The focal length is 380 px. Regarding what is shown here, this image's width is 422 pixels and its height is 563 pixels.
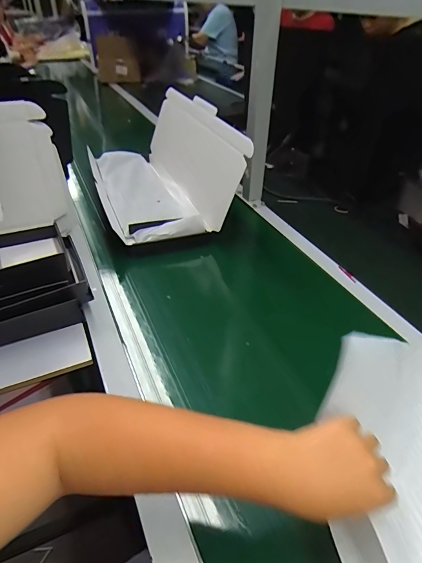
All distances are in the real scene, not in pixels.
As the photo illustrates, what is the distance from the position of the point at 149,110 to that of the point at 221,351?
4.379 ft

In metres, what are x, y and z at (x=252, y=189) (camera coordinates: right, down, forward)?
(0.100, -0.222, 0.914)

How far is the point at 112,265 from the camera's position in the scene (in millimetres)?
738

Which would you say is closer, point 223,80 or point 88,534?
point 88,534

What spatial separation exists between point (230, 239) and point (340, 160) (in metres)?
0.361

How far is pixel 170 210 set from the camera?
882mm

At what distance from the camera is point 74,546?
3.082 ft

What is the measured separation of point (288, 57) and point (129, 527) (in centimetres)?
116.2

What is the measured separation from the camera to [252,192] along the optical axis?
0.919m

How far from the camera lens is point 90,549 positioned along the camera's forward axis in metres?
0.944

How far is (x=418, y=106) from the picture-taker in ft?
3.143

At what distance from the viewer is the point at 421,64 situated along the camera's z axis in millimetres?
893

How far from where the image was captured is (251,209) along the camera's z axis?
2.873 feet

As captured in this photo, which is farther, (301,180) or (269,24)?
(301,180)

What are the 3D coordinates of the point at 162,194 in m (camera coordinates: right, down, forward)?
(-0.111, -0.200, 0.865)

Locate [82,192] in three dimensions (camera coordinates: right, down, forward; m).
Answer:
(-0.305, -0.213, 0.902)

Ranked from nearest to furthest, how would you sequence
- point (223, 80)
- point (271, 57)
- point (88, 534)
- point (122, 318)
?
point (122, 318), point (271, 57), point (88, 534), point (223, 80)

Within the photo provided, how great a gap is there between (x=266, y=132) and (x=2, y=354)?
0.676 meters

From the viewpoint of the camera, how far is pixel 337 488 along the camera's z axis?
298mm

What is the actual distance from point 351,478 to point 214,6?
111.49 inches

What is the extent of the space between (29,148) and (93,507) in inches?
30.57

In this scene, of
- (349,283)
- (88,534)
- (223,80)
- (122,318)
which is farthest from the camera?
(223,80)

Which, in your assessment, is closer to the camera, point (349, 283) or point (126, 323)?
point (126, 323)
